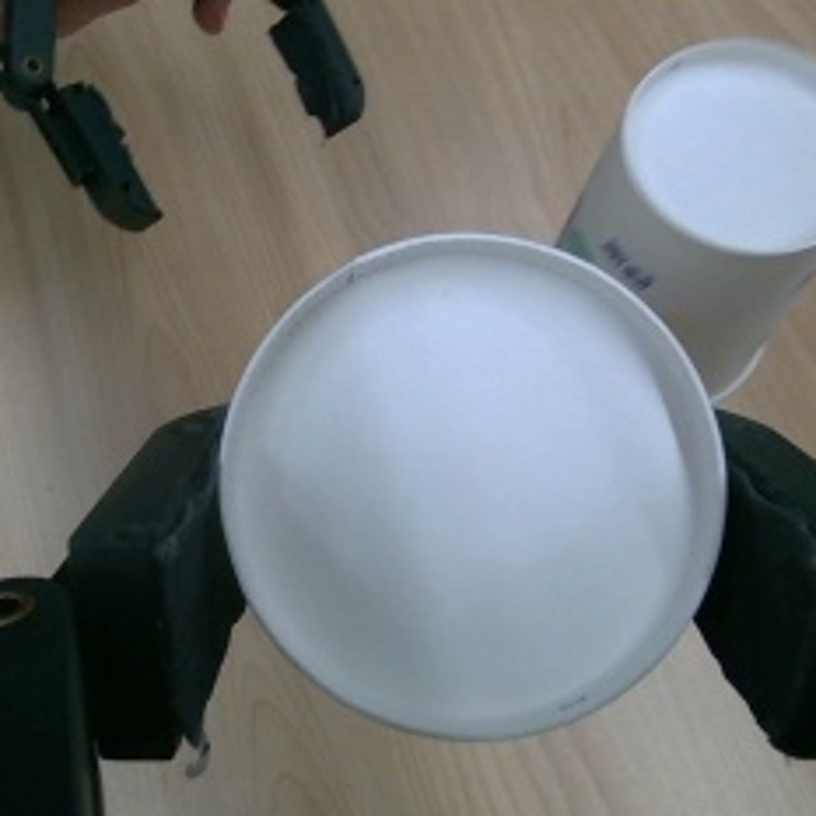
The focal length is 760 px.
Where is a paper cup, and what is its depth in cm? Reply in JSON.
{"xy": [474, 464], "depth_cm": 8.5}
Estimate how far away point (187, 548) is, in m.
0.07
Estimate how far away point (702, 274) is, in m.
0.17
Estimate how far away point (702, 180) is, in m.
0.16
